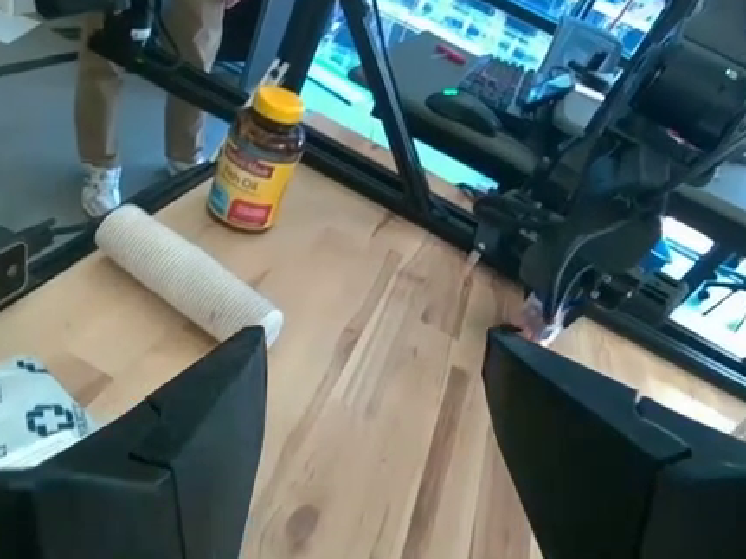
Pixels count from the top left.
If a perception system reported the white roll's side relative to the gripper in the camera view with left and right swapped by a bug, which side would it report, left or right?
right

If your gaze crosses the photo side to side and lands on the white roll earlier than the yellow lid, which edge is it heading toward, left or right?
right

